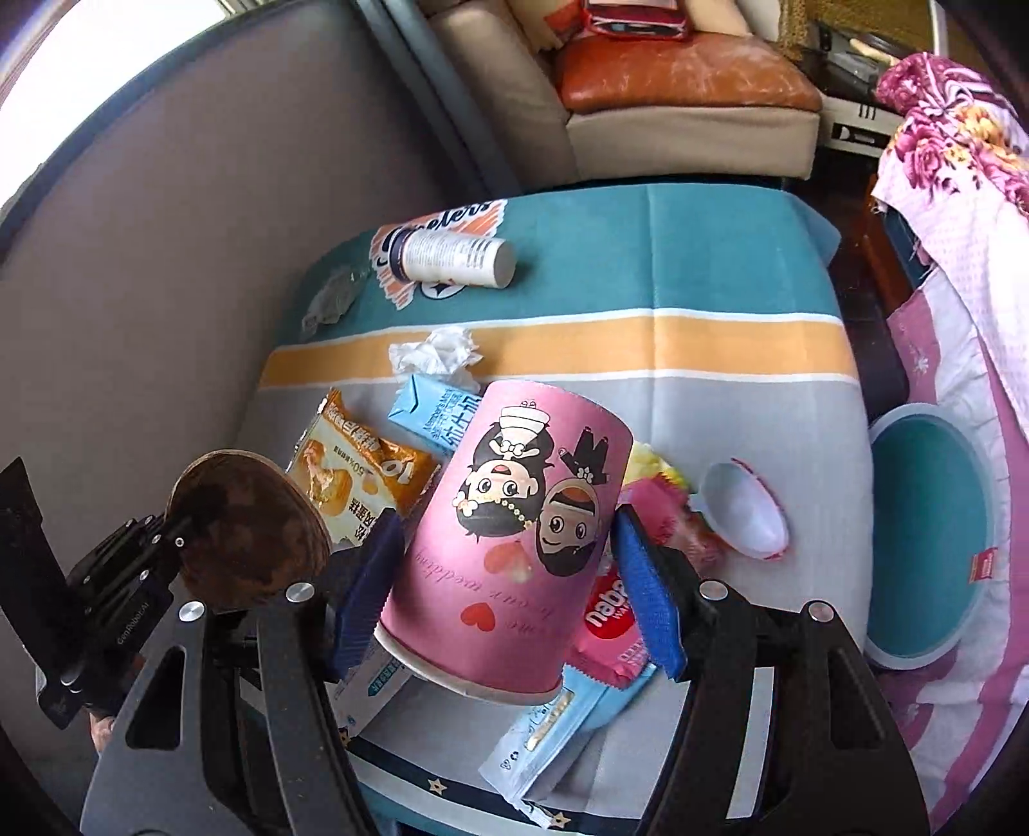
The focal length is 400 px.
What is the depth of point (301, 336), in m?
0.406
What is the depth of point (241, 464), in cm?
16.6
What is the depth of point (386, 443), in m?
0.290
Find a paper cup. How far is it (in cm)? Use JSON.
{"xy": [514, 534], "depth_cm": 9.4}
